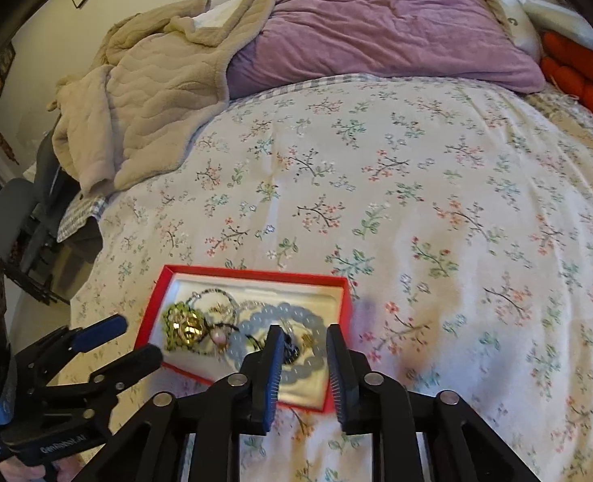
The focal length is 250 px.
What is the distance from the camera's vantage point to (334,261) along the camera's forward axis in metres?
0.24

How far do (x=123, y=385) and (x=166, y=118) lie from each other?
60.0cm

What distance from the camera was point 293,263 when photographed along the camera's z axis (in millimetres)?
250

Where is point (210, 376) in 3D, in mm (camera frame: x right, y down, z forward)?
(-68, 103, 164)

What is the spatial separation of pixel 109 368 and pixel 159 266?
0.738 ft

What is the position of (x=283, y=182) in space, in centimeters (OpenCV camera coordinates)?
(-1.6, -7.7, 31.8)

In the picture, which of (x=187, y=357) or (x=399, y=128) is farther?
(x=399, y=128)

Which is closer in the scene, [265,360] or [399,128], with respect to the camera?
[265,360]

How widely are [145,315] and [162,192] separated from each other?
0.29 metres

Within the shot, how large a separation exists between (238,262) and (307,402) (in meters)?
0.17

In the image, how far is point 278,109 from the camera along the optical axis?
38.3 centimetres

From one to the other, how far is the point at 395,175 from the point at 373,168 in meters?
0.03

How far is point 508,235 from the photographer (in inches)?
7.41

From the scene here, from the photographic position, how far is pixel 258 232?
0.921ft

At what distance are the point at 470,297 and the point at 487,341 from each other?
0.04m

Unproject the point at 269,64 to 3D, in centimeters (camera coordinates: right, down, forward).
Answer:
(-6.5, -41.1, 47.0)

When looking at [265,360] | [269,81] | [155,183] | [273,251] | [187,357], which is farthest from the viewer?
[269,81]

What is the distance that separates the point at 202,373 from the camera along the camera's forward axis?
166 mm

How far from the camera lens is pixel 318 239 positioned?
0.839 ft

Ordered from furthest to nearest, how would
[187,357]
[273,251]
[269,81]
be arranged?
1. [269,81]
2. [273,251]
3. [187,357]

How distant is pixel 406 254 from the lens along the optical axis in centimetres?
21.9

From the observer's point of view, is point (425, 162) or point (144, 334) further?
point (425, 162)

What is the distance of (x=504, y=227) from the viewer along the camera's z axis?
194 mm
